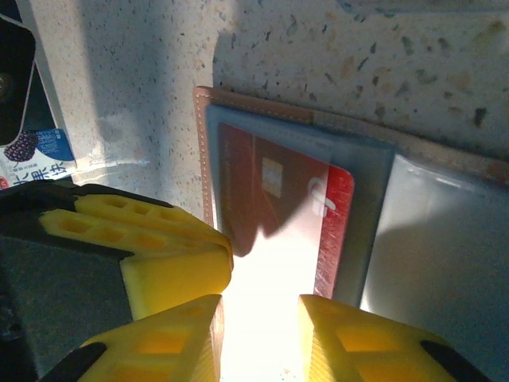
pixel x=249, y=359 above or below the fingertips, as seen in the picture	Below.
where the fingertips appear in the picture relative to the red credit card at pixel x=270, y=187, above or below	Below.
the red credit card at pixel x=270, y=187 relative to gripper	0.003 metres to the right; 0.030 metres up; 0.023 metres forward.
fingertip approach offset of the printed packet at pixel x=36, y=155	0.315 metres.
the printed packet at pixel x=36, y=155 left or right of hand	Left.
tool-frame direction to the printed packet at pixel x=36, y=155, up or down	Down.
